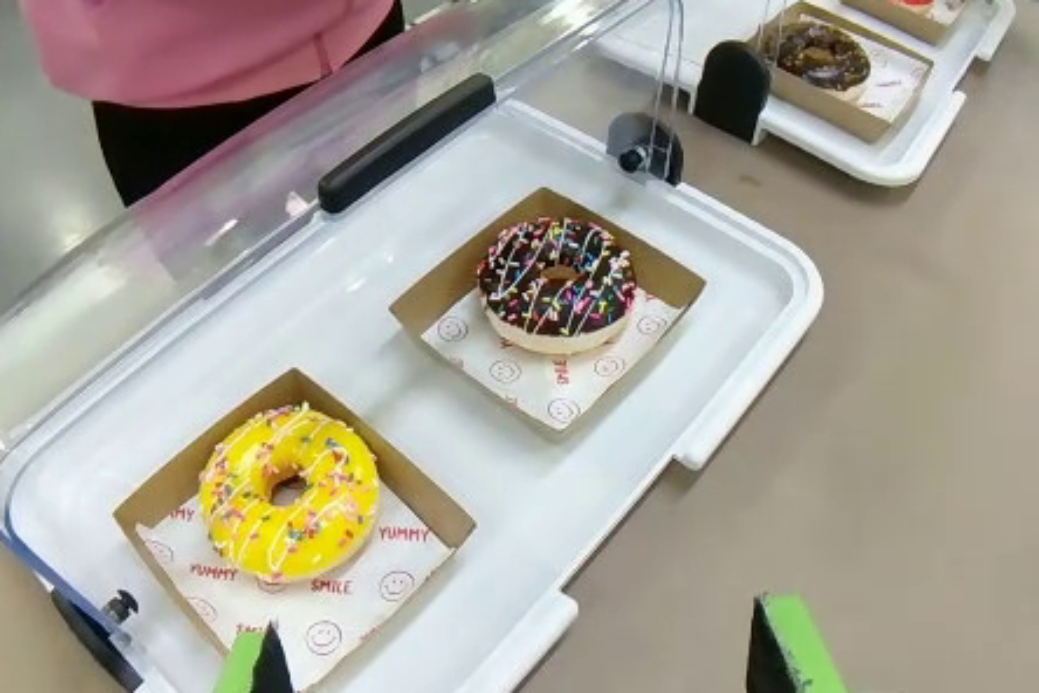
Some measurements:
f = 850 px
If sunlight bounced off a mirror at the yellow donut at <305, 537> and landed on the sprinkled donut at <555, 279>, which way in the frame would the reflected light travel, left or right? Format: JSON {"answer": "right"}
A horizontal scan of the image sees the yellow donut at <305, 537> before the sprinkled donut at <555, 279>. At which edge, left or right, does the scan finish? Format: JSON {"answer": "right"}
